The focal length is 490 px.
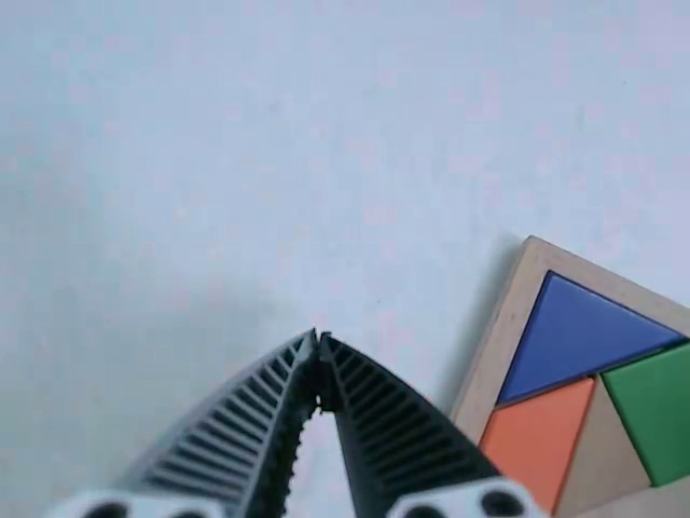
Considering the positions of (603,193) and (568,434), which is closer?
(568,434)

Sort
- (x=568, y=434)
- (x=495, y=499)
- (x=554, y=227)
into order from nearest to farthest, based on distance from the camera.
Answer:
(x=495, y=499), (x=568, y=434), (x=554, y=227)

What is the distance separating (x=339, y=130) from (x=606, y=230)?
103 millimetres

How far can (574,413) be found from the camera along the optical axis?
0.148 meters

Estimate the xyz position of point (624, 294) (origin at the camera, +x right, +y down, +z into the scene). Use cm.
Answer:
(9.0, 1.1, 15.8)

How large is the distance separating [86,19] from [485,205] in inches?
6.55

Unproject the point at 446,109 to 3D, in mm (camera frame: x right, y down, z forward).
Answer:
(39, -57, 186)

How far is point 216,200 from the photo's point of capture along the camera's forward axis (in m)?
0.172

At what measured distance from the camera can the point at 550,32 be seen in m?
0.197

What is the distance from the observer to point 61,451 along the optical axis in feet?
0.482

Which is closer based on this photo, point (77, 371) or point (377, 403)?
point (377, 403)

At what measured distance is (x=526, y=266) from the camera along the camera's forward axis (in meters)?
0.161

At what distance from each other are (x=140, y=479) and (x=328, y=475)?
0.265 ft

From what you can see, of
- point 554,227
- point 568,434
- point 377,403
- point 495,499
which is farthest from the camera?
point 554,227

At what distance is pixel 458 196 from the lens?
0.581ft

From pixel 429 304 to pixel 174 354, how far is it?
8.6cm

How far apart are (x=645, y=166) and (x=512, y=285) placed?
0.250 feet

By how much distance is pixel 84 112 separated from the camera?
17.8 cm

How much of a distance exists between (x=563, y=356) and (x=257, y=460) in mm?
108

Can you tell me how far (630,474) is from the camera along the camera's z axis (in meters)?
0.145

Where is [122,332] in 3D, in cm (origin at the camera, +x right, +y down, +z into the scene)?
(-7.2, 2.4, 15.9)

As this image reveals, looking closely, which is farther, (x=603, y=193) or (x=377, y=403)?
(x=603, y=193)

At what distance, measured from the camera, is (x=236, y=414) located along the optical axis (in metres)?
0.095
